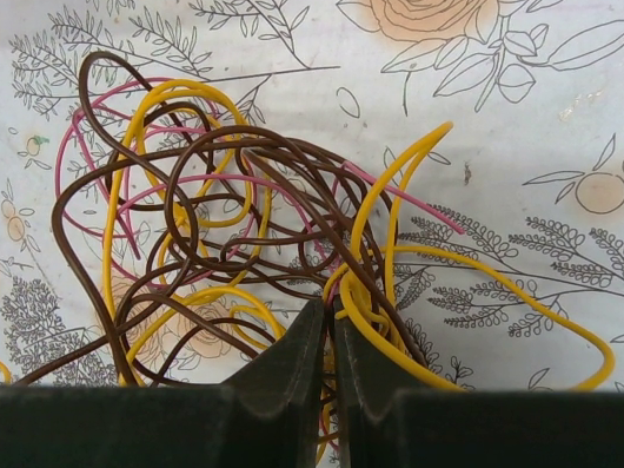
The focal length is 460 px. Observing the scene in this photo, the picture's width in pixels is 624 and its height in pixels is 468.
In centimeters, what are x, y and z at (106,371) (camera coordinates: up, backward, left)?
(-6.2, -20.9, 9.2)

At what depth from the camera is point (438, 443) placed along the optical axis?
3.3 centimetres

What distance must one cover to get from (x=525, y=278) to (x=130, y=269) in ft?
0.49

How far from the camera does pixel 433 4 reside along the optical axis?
0.13 m

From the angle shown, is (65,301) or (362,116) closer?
(362,116)

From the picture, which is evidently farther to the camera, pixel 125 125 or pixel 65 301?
pixel 65 301

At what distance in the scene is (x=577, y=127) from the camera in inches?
4.54

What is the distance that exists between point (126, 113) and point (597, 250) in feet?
0.55

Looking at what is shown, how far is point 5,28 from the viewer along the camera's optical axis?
0.21m

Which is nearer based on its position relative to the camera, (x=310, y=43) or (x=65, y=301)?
(x=310, y=43)

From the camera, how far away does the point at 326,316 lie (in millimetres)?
134

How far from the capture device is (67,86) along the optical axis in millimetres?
196

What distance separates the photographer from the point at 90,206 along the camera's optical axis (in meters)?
0.20

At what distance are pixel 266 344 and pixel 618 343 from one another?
0.09m

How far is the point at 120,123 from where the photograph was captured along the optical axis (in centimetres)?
18.4

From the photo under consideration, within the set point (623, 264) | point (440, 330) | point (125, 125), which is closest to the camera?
point (623, 264)

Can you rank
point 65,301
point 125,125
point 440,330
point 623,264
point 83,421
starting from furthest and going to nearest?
point 65,301
point 125,125
point 440,330
point 623,264
point 83,421

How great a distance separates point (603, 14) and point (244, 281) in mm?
130

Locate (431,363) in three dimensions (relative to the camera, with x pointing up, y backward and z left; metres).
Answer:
(-0.040, -0.140, -0.037)

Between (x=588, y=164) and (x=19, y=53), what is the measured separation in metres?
0.22

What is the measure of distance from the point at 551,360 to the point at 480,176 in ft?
0.18

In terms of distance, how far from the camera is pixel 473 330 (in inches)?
5.25

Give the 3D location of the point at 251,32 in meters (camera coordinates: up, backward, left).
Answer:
(0.066, -0.154, 0.020)
